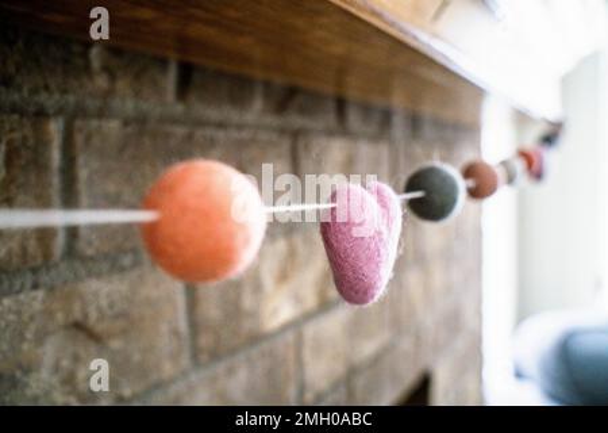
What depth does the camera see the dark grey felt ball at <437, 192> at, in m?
0.308 m
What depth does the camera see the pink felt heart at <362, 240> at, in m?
0.249 m
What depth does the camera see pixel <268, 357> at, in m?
0.441 m
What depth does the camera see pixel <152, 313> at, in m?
0.359 m
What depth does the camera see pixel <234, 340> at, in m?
0.414 m
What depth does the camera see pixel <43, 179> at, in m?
0.306 m
